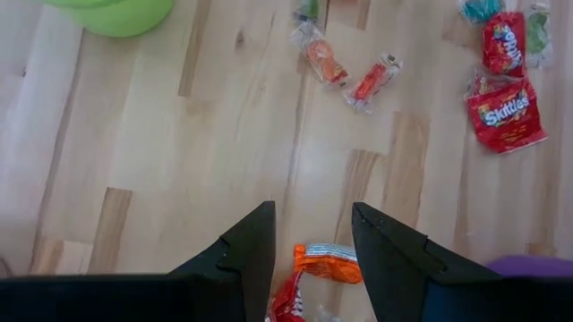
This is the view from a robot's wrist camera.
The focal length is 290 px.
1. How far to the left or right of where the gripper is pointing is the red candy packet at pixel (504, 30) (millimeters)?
225 mm right to line up with the red candy packet at pixel (504, 30).
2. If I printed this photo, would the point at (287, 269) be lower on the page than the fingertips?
Yes.
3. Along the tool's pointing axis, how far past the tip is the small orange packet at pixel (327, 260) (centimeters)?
I'd say 12.4 cm.
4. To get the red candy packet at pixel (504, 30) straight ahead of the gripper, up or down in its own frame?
For pointing at the red candy packet at pixel (504, 30), the required vertical shift in the gripper frame is up.
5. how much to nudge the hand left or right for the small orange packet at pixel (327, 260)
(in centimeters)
For the small orange packet at pixel (327, 260): 2.5 cm right.
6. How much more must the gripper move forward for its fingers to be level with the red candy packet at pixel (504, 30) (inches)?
9.8 in.
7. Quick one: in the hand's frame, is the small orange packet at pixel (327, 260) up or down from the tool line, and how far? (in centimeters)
The TCP, moving up or down in gripper coordinates to center on the small orange packet at pixel (327, 260), needs to go 12.0 cm down.
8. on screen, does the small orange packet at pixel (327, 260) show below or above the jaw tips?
The small orange packet at pixel (327, 260) appears below the jaw tips in the picture.
